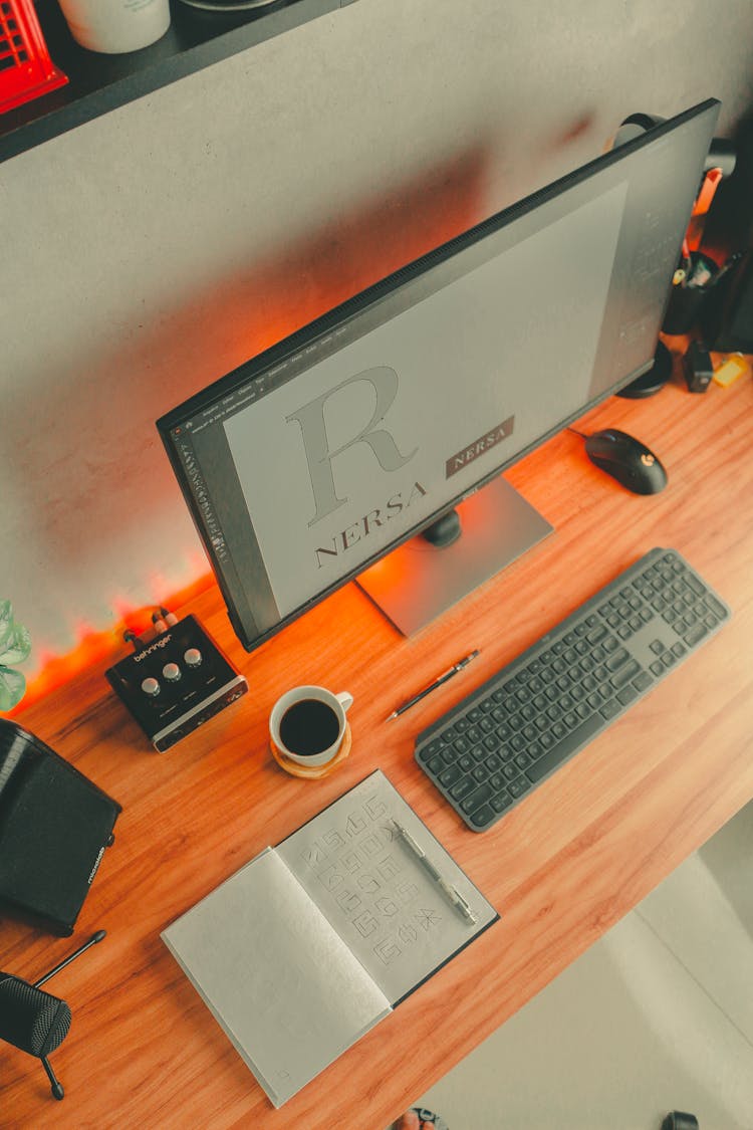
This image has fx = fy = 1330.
Query: Between the computer monitor at pixel (x=437, y=394) and the keyboard at pixel (x=568, y=687), how far is it (m)? Reply in plain English.
Result: The distance is about 0.38 meters.
Query: Estimate the true distance between the ballpoint pen at pixel (x=436, y=874) and the mechanical pencil at pixel (x=434, y=685). Report lengths in m. Reply in plain English.
Result: Roughly 0.22 meters.
Query: Give the depth of the mechanical pencil at pixel (x=434, y=685) relative to the camera. Report lengths in m. Reply in plain English.
Result: 1.50 meters or so.
